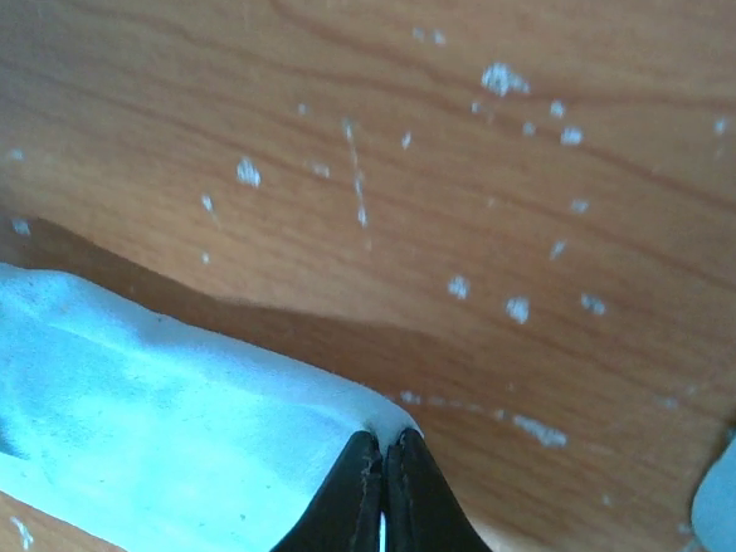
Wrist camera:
For this image, determine the depth of the spot at pixel (644,151). Answer: 3 inches
Tell me how far into the scene the spot at pixel (287,143) sits, measured from the camera. Answer: 4 inches
please estimate depth for the spot at pixel (238,176) Answer: 4 inches
Say which is nearer to the lens: the spot at pixel (646,142) or the spot at pixel (266,123). Answer: The spot at pixel (646,142)
